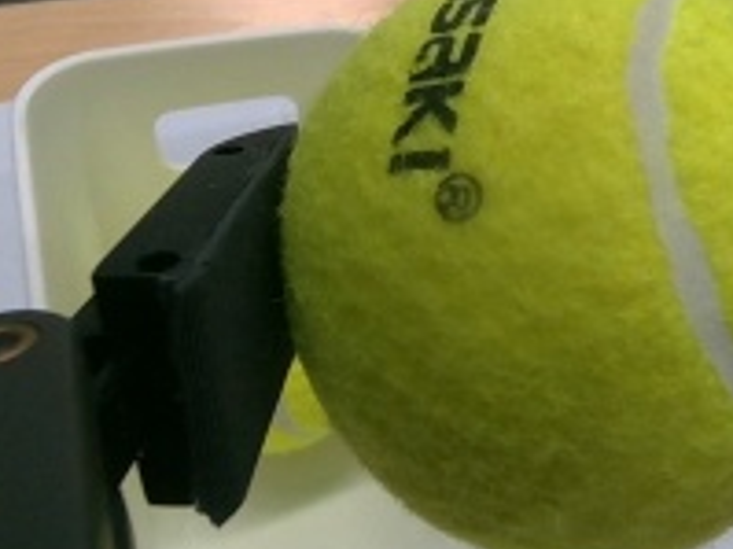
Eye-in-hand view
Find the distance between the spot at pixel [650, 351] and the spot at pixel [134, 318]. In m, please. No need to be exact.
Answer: 0.05
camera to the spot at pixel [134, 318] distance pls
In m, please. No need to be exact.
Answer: 0.08
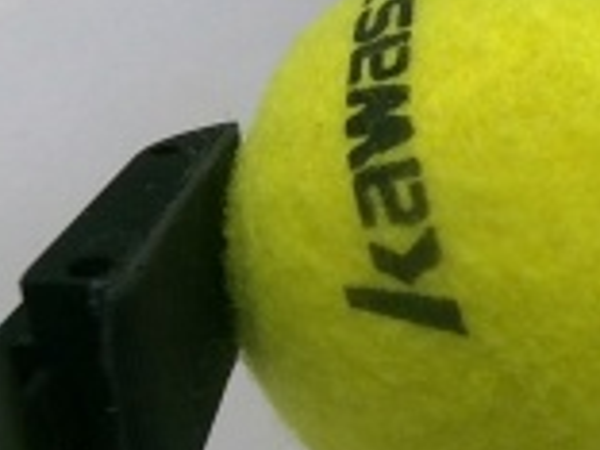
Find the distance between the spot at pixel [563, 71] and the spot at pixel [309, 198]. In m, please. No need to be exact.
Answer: 0.03
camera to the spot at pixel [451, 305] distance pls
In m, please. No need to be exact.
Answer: 0.07
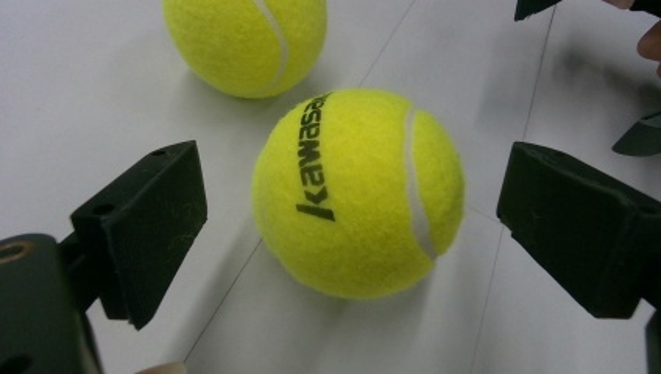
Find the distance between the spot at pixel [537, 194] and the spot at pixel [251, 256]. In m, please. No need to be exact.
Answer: 0.10
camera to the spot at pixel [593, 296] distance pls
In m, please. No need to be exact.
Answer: 0.07
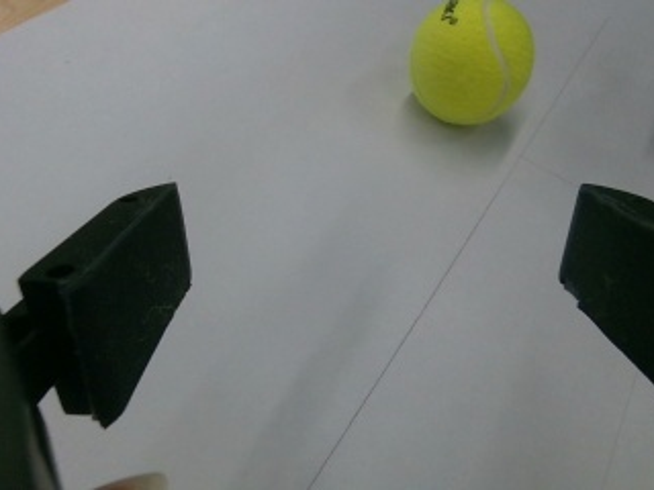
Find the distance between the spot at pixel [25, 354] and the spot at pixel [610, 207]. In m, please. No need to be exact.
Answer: 0.10
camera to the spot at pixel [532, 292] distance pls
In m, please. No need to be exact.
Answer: 0.20
